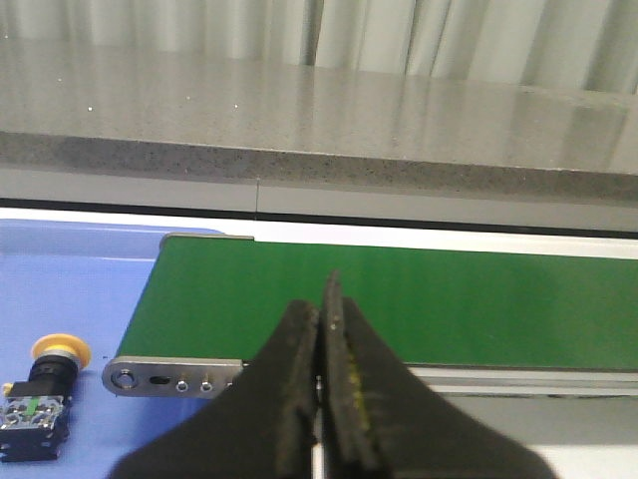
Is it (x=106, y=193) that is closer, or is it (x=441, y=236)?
(x=106, y=193)

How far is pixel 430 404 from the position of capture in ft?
0.229

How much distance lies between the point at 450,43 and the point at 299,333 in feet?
3.656

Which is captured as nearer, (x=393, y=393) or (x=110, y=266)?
(x=393, y=393)

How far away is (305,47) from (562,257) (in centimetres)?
78.1

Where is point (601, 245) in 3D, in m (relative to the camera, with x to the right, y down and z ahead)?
(0.372, 0.038, 0.650)

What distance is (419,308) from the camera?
371mm

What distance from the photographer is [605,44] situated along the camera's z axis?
115.5 cm

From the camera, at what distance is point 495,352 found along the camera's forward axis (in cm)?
33.4

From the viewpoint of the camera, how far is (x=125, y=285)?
46.4 centimetres

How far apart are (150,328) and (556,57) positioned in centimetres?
113.1

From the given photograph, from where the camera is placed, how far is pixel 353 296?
377mm

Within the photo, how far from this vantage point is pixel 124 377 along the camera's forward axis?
293 mm

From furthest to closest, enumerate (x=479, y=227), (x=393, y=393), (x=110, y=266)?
(x=479, y=227)
(x=110, y=266)
(x=393, y=393)

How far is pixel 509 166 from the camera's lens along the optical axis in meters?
0.609

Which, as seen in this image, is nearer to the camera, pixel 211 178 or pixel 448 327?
pixel 448 327

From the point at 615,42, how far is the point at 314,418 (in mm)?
1352

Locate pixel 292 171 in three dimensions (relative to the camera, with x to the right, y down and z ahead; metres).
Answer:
(-0.033, -0.056, 0.590)

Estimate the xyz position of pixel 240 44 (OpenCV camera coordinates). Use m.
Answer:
(-0.171, -0.372, 1.059)

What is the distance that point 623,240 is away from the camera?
2.212 feet

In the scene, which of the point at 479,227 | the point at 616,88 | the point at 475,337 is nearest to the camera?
the point at 475,337

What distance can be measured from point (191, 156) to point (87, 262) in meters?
0.164
